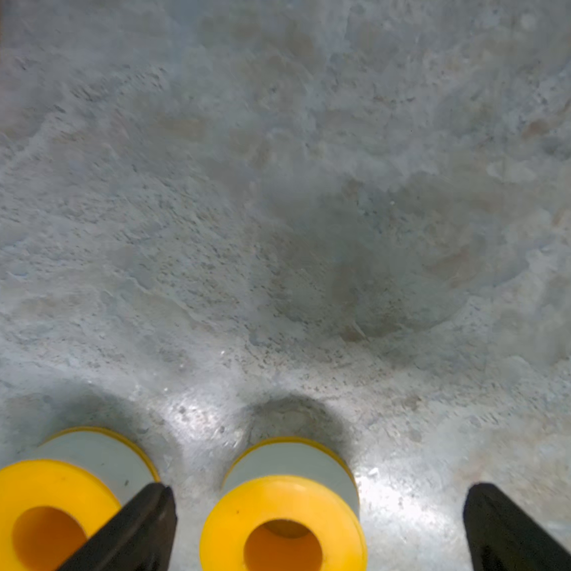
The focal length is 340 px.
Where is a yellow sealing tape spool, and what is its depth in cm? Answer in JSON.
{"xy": [283, 539], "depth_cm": 13.5}
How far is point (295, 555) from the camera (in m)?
0.131
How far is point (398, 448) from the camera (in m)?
0.142
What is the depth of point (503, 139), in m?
0.124
